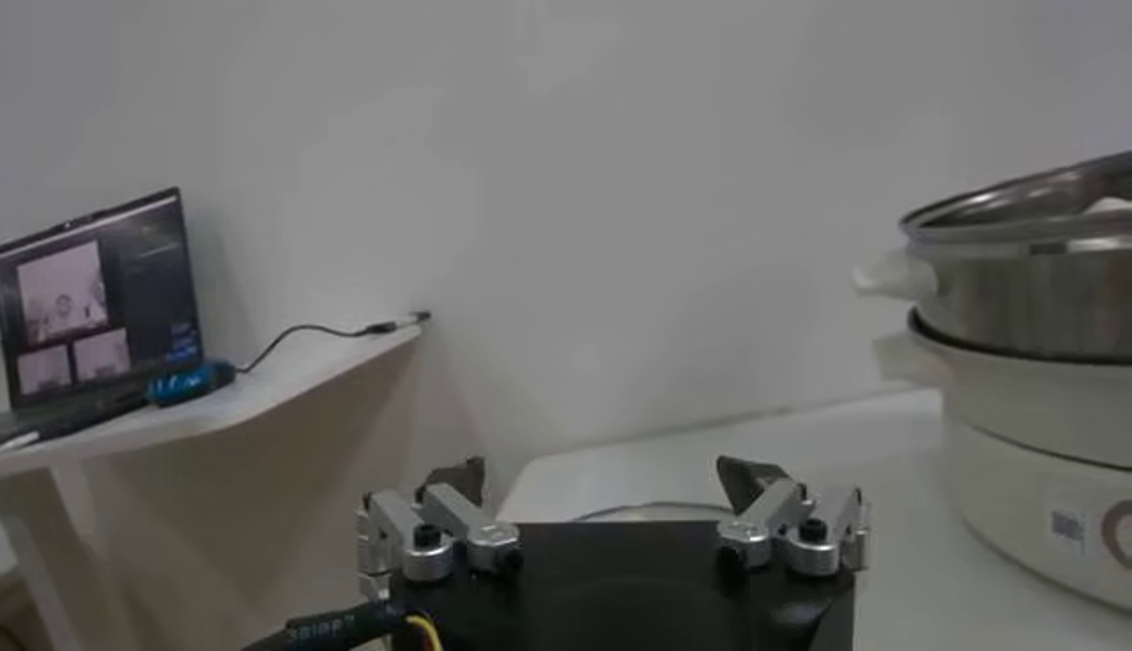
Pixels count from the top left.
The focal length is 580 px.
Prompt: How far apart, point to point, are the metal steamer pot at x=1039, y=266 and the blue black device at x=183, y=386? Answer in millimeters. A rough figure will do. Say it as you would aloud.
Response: six hundred fifty millimetres

